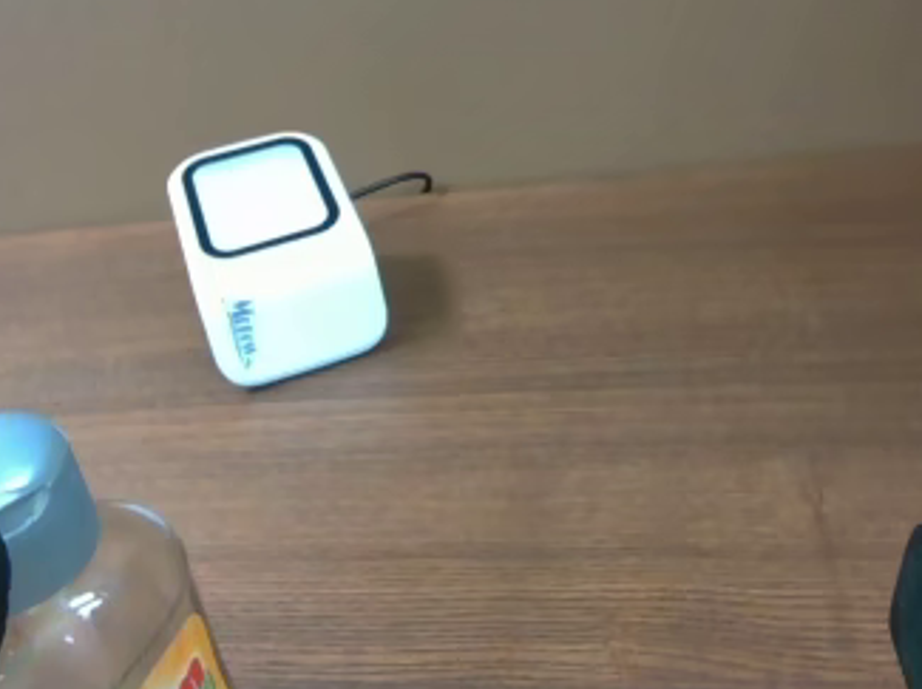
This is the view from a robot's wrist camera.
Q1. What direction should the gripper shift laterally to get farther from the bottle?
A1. right

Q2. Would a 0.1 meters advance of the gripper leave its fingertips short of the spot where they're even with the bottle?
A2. No.

